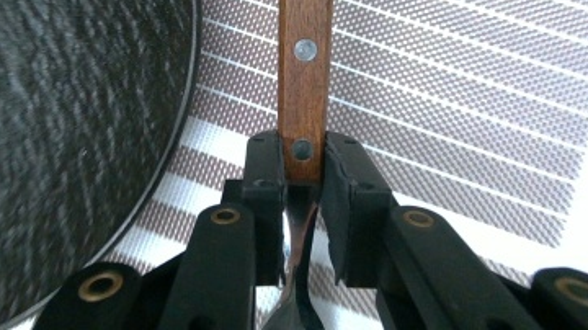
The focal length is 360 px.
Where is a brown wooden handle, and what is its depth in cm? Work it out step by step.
Location: (296, 120)
Edge pixels: (280, 57), (328, 60)
Size in the image = √((328 - 280)² + (60 - 57)²) = 48 px
Physical size ≈ 1.2 cm
Depth = focal length × physical size / size in the image = 360 × 1.2 / 48 = 9.0 cm
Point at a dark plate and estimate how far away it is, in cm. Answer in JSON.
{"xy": [61, 23], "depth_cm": 13.6}
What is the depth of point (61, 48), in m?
0.135
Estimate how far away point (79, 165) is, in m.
0.127
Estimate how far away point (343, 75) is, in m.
0.139
